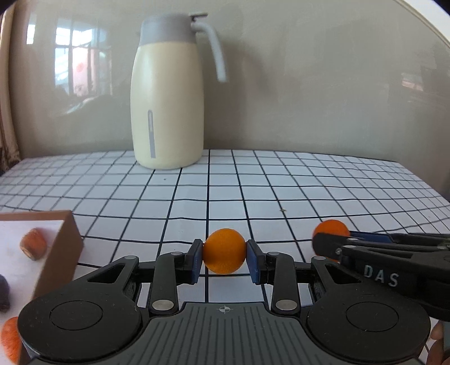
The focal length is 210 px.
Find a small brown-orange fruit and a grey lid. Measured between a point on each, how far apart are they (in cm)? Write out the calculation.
Small brown-orange fruit: at (224, 248), depth ≈ 13.6 cm
Grey lid: at (166, 27), depth ≈ 23.9 cm
Offset in the image plane ≈ 30.6 cm
Depth offset = 23.9 − 13.6 = 10.3 cm
Total distance = √(offset in the image plane² + depth offset²) = √(30.6² + 10.3²) = 32.3 cm
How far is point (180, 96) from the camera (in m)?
0.299
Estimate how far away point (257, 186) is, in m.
0.315
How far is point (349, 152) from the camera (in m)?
0.494
